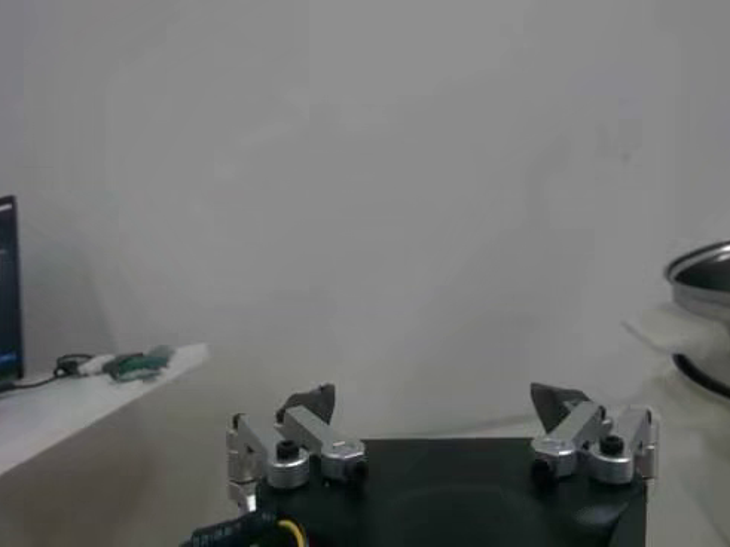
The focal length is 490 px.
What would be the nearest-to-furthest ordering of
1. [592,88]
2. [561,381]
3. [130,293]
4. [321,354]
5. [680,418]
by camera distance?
[680,418]
[592,88]
[561,381]
[321,354]
[130,293]

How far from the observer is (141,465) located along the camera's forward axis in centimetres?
83.3

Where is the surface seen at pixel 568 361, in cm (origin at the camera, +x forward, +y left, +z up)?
(64.7, -28.0, -12.1)

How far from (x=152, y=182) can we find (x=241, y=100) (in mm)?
188

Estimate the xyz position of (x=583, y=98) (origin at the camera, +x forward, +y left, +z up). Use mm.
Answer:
(596, -277, 222)

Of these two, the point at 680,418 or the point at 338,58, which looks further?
the point at 338,58

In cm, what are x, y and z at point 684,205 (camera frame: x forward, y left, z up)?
(58.3, -40.6, 8.6)

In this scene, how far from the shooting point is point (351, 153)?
68.2cm

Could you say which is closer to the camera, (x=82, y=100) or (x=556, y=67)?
(x=556, y=67)

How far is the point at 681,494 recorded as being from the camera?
0.432 metres

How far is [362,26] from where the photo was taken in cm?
65.5

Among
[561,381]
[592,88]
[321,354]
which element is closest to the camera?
[592,88]

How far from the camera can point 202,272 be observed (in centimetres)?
76.2

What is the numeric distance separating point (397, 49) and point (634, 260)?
1.370 feet

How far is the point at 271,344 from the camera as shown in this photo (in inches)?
29.54

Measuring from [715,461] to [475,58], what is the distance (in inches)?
20.49

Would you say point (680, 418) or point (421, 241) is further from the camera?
point (421, 241)

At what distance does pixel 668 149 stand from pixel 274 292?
56.7 cm

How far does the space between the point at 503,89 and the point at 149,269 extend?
0.584m

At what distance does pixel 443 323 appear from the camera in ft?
2.236

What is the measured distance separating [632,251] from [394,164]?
336mm

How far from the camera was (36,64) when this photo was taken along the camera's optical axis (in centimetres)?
78.6

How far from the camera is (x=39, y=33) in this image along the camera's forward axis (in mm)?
778
